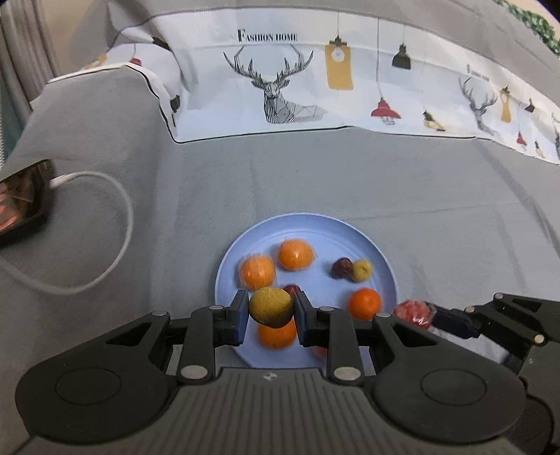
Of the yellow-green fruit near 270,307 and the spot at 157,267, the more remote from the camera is the spot at 157,267.
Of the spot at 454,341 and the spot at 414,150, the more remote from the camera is the spot at 414,150.
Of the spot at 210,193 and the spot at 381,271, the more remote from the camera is the spot at 210,193.
